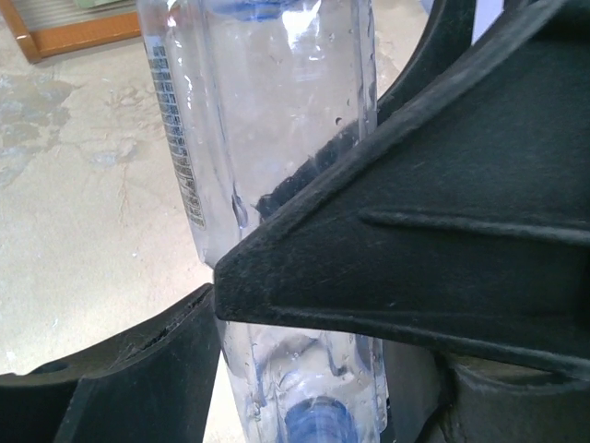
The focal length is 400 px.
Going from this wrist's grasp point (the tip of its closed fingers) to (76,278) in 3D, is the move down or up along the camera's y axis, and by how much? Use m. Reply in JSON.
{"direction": "down", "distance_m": 0.024}

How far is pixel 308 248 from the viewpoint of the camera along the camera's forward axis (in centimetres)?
7.6

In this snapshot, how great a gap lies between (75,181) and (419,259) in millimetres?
379

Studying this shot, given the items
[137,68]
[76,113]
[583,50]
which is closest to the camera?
[583,50]

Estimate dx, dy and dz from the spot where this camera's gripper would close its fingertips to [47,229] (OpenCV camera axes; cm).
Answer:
(-21.9, -1.8, 21.2)

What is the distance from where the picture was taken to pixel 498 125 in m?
0.068

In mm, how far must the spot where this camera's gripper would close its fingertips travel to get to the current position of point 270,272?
73

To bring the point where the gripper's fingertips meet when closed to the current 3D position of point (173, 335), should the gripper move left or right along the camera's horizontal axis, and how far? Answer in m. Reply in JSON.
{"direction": "left", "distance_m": 0.031}

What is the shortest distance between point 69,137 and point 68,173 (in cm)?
3.5

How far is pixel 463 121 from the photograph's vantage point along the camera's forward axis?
0.224 feet

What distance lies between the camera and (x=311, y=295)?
7.8 centimetres

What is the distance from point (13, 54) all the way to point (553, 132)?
1.517ft

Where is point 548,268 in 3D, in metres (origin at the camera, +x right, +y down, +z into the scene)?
(0.047, 0.009, 0.071)

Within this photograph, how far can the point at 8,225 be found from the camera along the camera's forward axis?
35.2 centimetres

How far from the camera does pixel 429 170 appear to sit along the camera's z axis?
0.071m

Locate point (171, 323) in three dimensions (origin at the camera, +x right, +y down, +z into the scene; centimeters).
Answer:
(-3.1, 2.6, 10.3)

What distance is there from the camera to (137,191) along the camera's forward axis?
0.392 meters

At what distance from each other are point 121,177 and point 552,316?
1.270 feet

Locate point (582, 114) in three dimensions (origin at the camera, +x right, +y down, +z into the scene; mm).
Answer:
(50, -18, 65)

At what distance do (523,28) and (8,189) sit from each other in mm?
411

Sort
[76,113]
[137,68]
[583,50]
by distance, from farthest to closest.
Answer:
[137,68] → [76,113] → [583,50]

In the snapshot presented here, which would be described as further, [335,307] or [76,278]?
[76,278]

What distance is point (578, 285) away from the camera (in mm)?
71

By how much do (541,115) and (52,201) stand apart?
0.397 m

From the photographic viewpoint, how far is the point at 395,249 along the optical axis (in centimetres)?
7.4

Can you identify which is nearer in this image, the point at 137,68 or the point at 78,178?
the point at 78,178

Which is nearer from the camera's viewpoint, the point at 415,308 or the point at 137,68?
the point at 415,308
